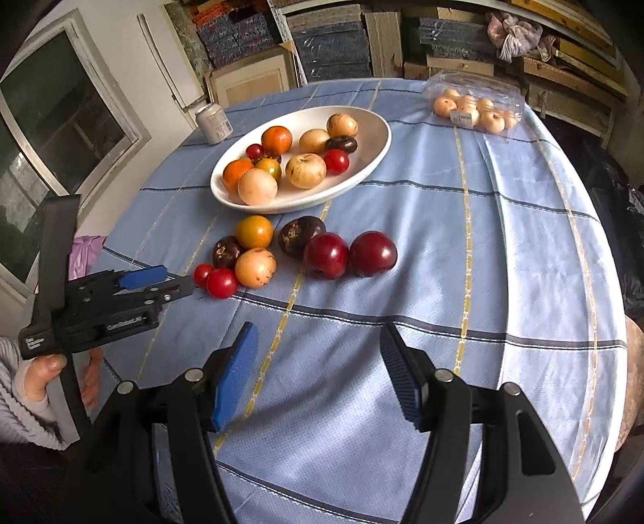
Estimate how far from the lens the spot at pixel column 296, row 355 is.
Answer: 195mm
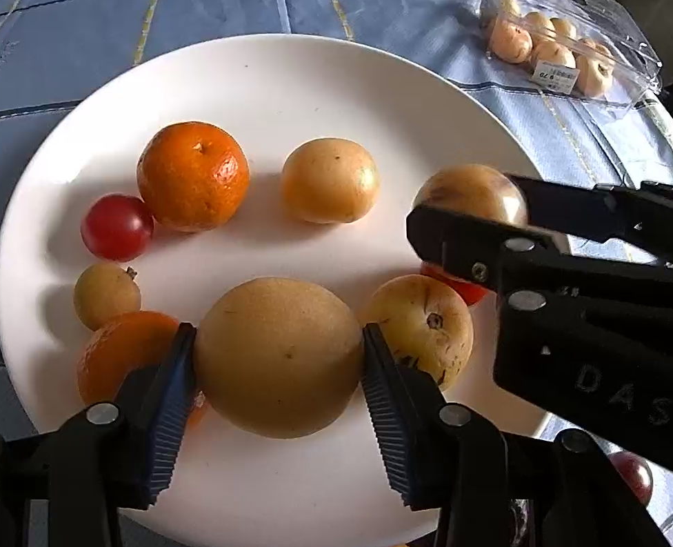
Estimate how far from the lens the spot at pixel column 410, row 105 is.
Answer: 228mm
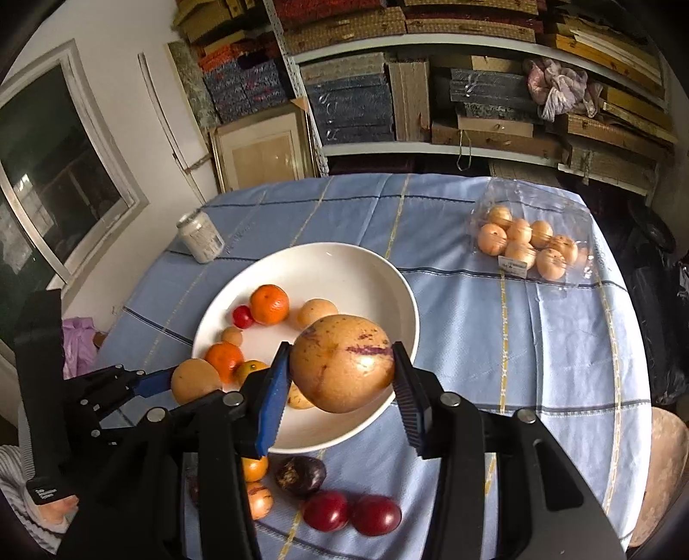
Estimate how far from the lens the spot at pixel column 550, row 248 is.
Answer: 255mm
